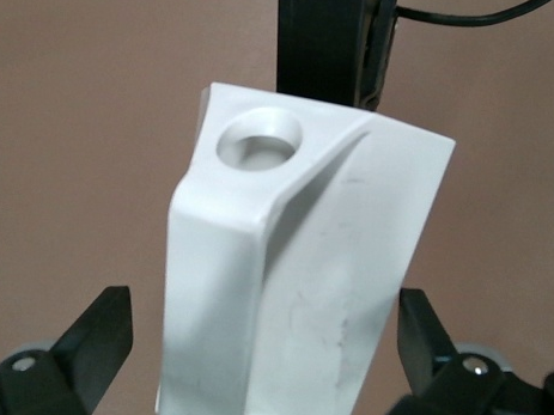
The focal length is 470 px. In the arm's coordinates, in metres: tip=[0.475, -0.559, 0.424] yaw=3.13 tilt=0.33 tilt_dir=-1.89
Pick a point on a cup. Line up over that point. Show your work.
Cup: at (302, 268)
Where the gripper would land: (264, 316)
Gap right in the picture: about 0.011 m
Gap up in the picture: about 0.017 m
Picture right, in the arm's axes = (cos(yaw), sin(yaw)) = (cos(3.13), sin(3.13)) = (-1.000, 0.012)
Picture up, in the arm's axes = (-sin(yaw), cos(yaw)) = (-0.012, -1.000)
Move = gap right * picture right + gap up * picture up = 0.011 * (-1.000, 0.012) + 0.017 * (-0.012, -1.000) = (-0.011, -0.017) m
Goal = tip + move = (0.475, -0.559) + (-0.011, -0.017) = (0.464, -0.576) m
Distance to move = sqrt((-0.011)^2 + (-0.017)^2) = 0.02025 m
Already lined up (within 0.02 m)? 0.02025 >= 0.02, so no
